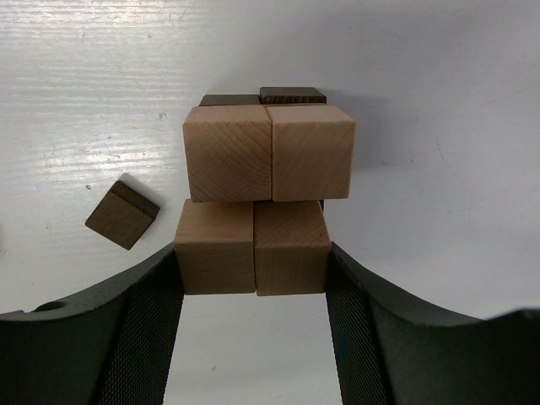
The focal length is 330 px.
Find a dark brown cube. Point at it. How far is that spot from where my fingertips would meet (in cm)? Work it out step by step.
Where the fingertips would meet: pixel (255, 243), depth ≈ 14.9 cm
Dark brown cube: pixel (124, 214), depth ≈ 18.7 cm
Forward = object depth - fingertip depth = 18.7 - 14.9 = 3.8 cm
Right of the fingertips ≈ -7.6 cm
Down from the fingertips ≈ -1.2 cm
Distance = sqrt(forward^2 + right^2 + down^2) = sqrt(3.8^2 + (-7.6)^2 + (-1.2)^2) = 8.6 cm
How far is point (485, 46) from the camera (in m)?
0.173
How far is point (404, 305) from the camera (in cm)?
7.6
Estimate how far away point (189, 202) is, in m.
0.141
